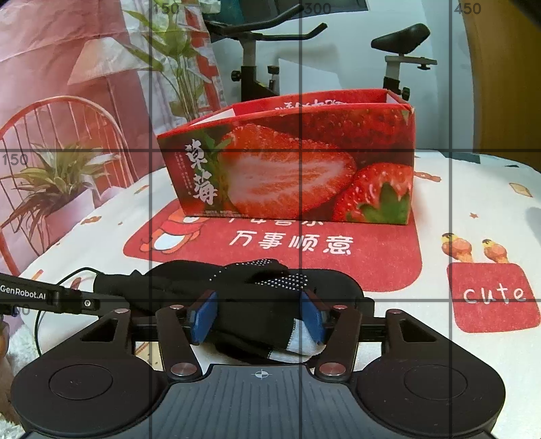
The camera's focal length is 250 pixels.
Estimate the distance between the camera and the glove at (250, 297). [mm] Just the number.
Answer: 147
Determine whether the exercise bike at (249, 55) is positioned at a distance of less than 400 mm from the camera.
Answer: No
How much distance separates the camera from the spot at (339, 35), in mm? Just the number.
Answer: 850
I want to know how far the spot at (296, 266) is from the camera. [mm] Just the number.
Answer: 231
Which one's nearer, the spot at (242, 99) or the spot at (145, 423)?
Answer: spot at (145, 423)
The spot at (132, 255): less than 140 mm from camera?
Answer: No
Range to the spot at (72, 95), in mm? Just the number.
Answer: 392
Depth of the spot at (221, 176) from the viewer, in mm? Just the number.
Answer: 295
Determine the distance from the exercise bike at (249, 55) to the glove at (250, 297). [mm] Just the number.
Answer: 1045
